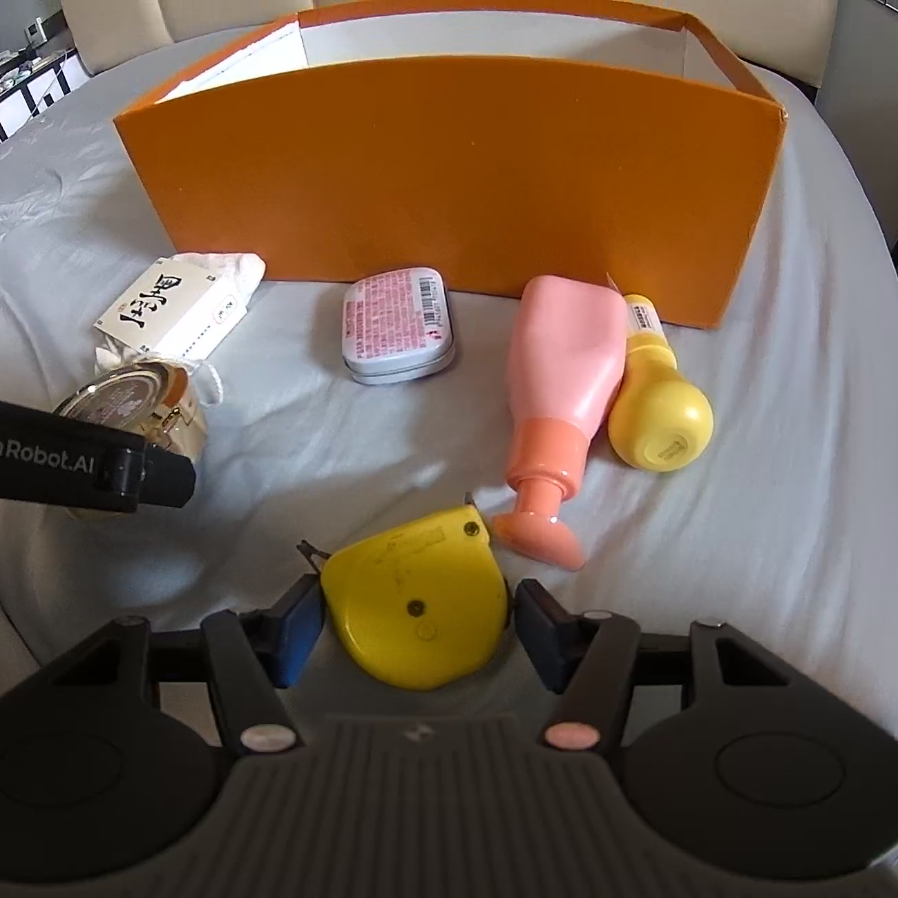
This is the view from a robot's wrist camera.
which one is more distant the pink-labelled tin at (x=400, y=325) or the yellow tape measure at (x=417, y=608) the pink-labelled tin
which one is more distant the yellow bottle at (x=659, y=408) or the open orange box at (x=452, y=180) the open orange box
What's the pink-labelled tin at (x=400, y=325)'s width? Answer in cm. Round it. about 5 cm
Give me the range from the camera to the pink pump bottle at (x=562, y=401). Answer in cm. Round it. about 16 cm
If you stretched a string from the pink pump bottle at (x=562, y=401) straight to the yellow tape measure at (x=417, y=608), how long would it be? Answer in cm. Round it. about 8 cm
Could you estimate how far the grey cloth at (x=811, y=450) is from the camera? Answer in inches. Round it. about 7 in
